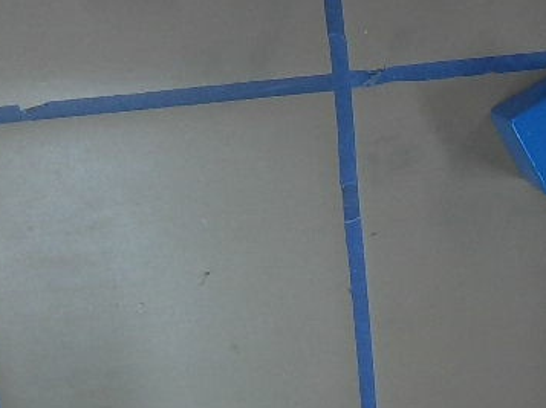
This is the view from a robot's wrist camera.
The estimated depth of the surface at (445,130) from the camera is 415 mm.
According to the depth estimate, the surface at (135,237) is 444 mm from the camera.
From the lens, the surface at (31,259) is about 452 mm away.
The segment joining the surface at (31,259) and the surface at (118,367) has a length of 88 mm.
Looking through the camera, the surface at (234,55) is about 415 mm away.
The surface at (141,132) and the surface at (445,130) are 180 mm apart.
